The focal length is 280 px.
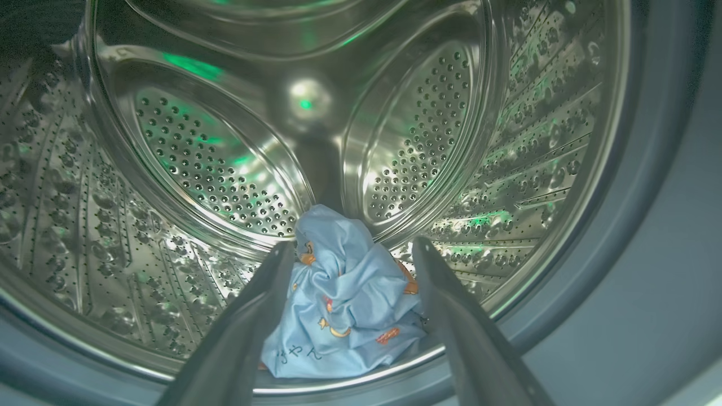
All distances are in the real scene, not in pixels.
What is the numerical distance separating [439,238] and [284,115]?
274 mm

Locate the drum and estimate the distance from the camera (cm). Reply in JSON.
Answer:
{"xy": [215, 153], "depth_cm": 38.3}

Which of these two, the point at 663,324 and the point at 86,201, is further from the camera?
the point at 86,201

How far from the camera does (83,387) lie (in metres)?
0.139

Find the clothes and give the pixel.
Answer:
[344,305]

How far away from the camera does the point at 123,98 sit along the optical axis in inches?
12.75

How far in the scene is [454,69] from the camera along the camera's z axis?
36.8cm

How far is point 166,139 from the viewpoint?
1.198 ft

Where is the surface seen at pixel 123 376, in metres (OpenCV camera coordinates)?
(-0.140, 0.094, 0.158)

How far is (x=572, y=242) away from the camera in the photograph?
0.443 feet

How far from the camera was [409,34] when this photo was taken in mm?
337

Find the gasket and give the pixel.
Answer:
[648, 198]

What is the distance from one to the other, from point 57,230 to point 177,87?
8.07 inches

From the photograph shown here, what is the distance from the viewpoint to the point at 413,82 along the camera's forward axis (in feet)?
1.212

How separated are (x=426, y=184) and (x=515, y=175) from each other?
0.458 feet

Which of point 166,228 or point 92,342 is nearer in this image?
point 92,342

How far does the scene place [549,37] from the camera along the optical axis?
27.3cm

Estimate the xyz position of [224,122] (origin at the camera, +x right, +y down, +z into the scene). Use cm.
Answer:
(-18.0, -12.6, 36.4)

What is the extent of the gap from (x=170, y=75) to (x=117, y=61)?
5.4cm
